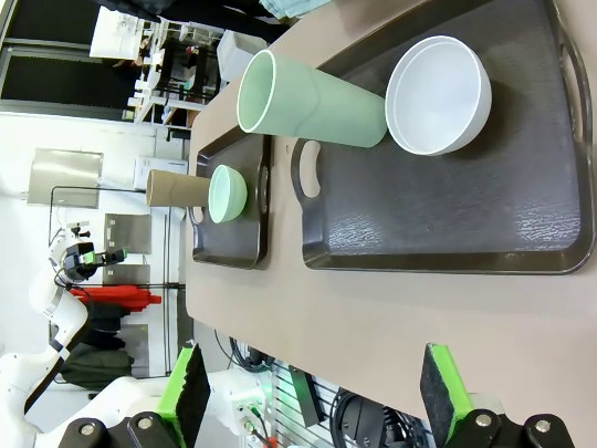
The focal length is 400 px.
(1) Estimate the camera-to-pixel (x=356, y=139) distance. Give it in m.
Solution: 0.45 m.
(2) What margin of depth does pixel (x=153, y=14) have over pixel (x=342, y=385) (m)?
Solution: 1.66 m.
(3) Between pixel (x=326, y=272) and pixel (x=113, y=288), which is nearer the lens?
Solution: Pixel (x=326, y=272).
